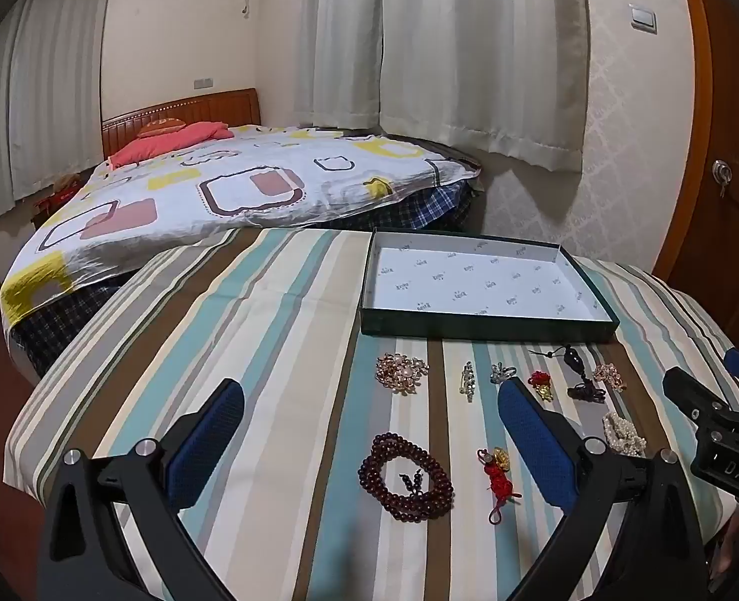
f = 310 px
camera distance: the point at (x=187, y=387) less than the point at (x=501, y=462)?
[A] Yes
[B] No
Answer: B
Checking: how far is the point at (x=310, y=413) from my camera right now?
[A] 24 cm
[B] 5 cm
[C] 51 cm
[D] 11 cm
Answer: A
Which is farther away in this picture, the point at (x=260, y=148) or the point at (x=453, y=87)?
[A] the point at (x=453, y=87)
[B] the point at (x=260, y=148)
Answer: B
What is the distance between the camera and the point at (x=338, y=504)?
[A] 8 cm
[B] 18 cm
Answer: B
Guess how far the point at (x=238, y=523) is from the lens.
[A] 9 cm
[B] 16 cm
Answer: B
